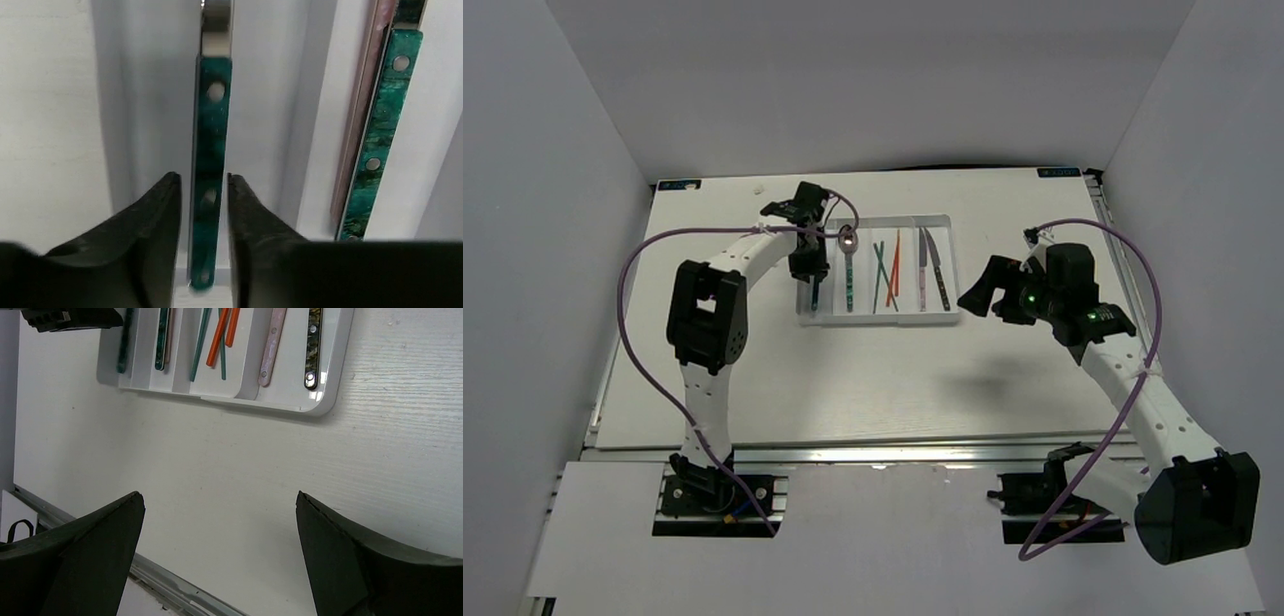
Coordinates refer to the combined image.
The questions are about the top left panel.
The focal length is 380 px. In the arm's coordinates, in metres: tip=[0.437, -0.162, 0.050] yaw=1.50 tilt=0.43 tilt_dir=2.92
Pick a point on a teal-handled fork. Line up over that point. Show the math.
Teal-handled fork: at (212, 96)
Spot straight below the gripper: (203, 176)
Gap right in the picture: about 0.004 m
Gap up in the picture: about 0.032 m
Picture right, in the arm's axes = (cos(yaw), sin(yaw)) = (cos(1.50), sin(1.50)) = (0.071, 0.997)
Picture up, in the arm's axes = (-sin(yaw), cos(yaw)) = (-0.997, 0.071)
Move = gap right * picture right + gap up * picture up = 0.004 * (0.071, 0.997) + 0.032 * (-0.997, 0.071) = (-0.032, 0.006) m
New position = tip + move = (0.437, -0.162) + (-0.032, 0.006) = (0.405, -0.156) m
Length of the move = sqrt((-0.032)^2 + 0.006^2) = 0.033 m
Already lined up (within 0.02 m)? 0.033 >= 0.02, so no
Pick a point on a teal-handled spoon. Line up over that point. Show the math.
Teal-handled spoon: at (385, 125)
Spot straight below the gripper: (203, 176)
Gap right in the picture: about 0.076 m
Gap up in the picture: about 0.015 m
Picture right, in the arm's axes = (cos(yaw), sin(yaw)) = (cos(1.50), sin(1.50)) = (0.071, 0.997)
Picture up, in the arm's axes = (-sin(yaw), cos(yaw)) = (-0.997, 0.071)
Move = gap right * picture right + gap up * picture up = 0.076 * (0.071, 0.997) + 0.015 * (-0.997, 0.071) = (-0.010, 0.077) m
New position = tip + move = (0.437, -0.162) + (-0.010, 0.077) = (0.427, -0.085) m
Length of the move = sqrt((-0.010)^2 + 0.077^2) = 0.078 m
Already lined up (within 0.02 m)? 0.078 >= 0.02, so no
